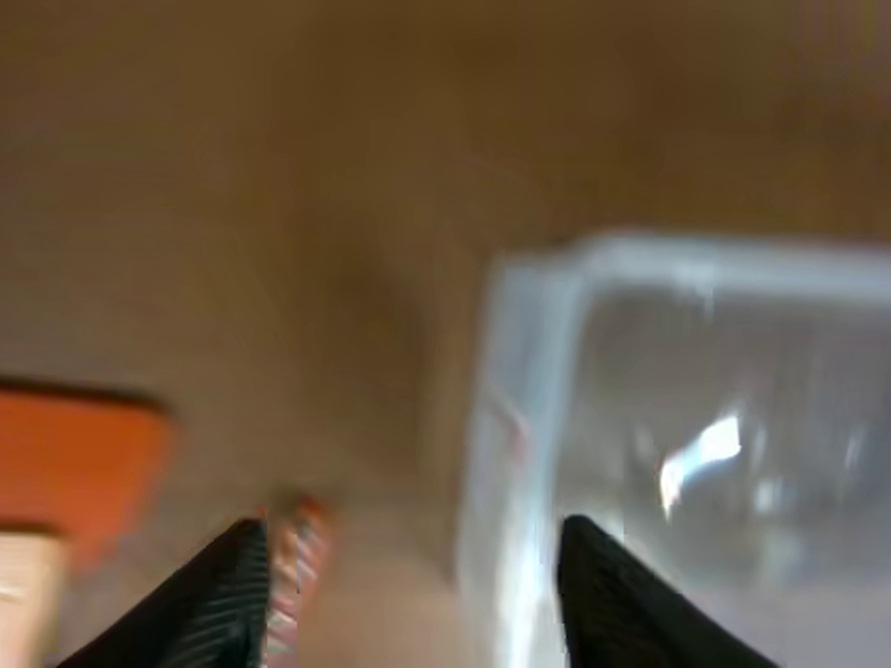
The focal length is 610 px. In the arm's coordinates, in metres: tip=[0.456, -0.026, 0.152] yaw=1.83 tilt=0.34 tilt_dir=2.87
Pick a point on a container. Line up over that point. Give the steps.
Container: at (743, 399)
Going straight down, the gripper lands at: (348, 350)
Offset right in the image ≈ 0.192 m
Offset up in the image ≈ -0.028 m
Image right, in the arm's axes = (cos(yaw), sin(yaw)) = (cos(1.83), sin(1.83)) = (-0.256, 0.967)
Image up, in the arm's axes = (-sin(yaw), cos(yaw)) = (-0.967, -0.256)
Move = offset right × image right + offset up × image up = 0.192 × (-0.256, 0.967) + (-0.028) × (-0.967, -0.256) = (-0.022, 0.193) m
Target = tip + move = (0.456, -0.026) + (-0.022, 0.193) = (0.434, 0.167) m
Distance to move = √((-0.022)² + 0.193²) = 0.194 m
Lined up already (within 0.02 m)? 0.194 ≥ 0.02, so no
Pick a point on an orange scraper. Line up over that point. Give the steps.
Orange scraper: at (26, 457)
Going straight down, the gripper lands at: (348, 350)
Offset right in the image ≈ -0.125 m
Offset up in the image ≈ -0.038 m
Image right, in the arm's axes = (cos(yaw), sin(yaw)) = (cos(1.83), sin(1.83)) = (-0.256, 0.967)
Image up, in the arm's axes = (-sin(yaw), cos(yaw)) = (-0.967, -0.256)
Move = offset right × image right + offset up × image up = -0.125 × (-0.256, 0.967) + (-0.038) × (-0.967, -0.256) = (0.069, -0.111) m
Target = tip + move = (0.456, -0.026) + (0.069, -0.111) = (0.525, -0.137) m
Distance to move = √(0.069² + (-0.111)²) = 0.131 m
Lined up already (within 0.02 m)? 0.131 ≥ 0.02, so no
